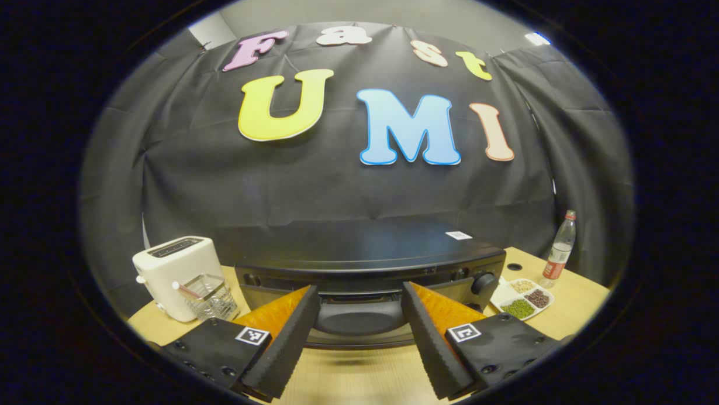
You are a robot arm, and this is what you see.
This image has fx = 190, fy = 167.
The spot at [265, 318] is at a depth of 83 mm.
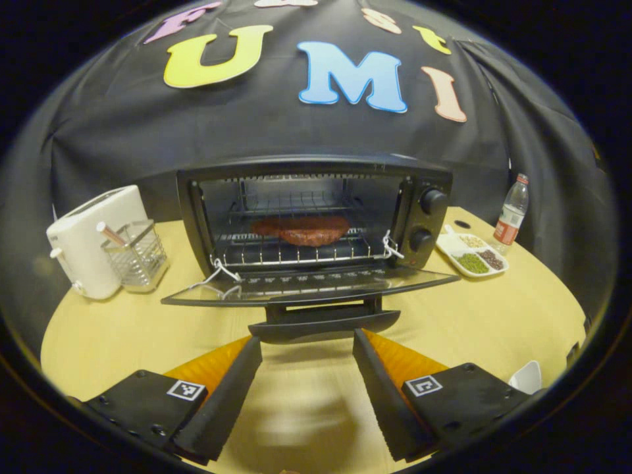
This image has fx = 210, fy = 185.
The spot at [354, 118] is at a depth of 535 mm.
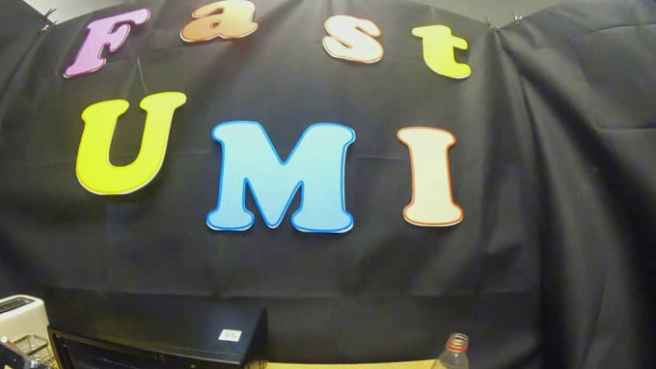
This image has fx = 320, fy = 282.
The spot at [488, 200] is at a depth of 752 mm.
